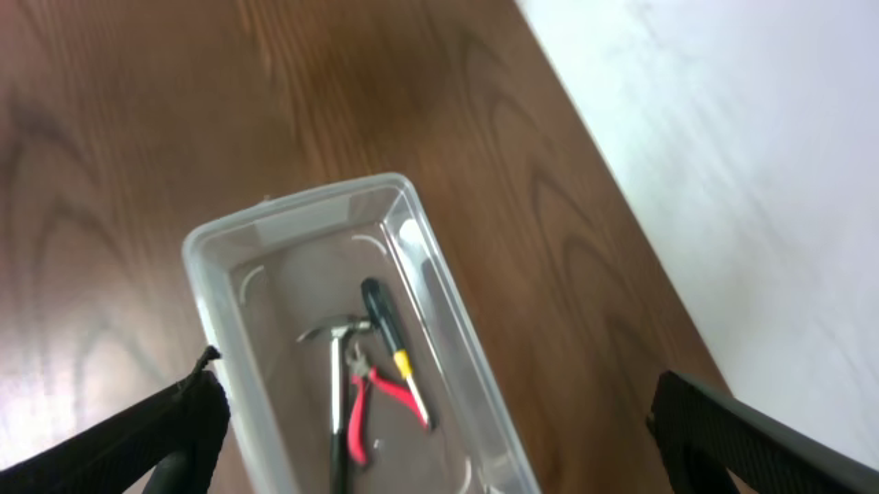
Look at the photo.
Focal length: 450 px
<question>Is the gap between the fingertips and the pliers at [364, 372] smaller than 0.2 metres? Answer yes or no.</question>
<answer>no</answer>
<question>From the wrist camera view, how far is the hammer at [346, 324] from the fingertips? In meters, please. Number only.</question>
<answer>0.351</answer>
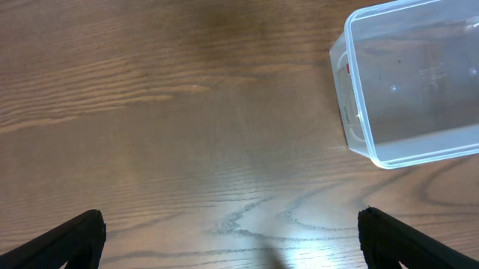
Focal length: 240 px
<question>Is the gap between the fingertips and the container at [405, 51] smaller than 0.8 metres? Answer yes or no.</question>
<answer>yes</answer>
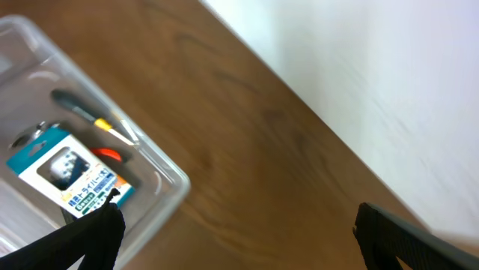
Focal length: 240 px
<question>Is the gap between the fingertips and the dark tool handle at [63, 97] smaller than 0.29 metres? Answer yes or no.</question>
<answer>no</answer>
